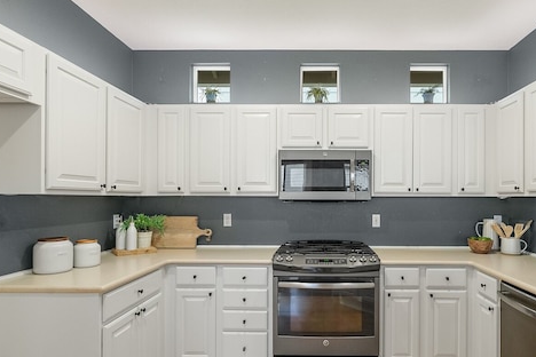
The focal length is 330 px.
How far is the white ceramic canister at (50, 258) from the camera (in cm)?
210.5
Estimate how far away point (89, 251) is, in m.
2.32
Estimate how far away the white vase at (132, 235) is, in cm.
288.7
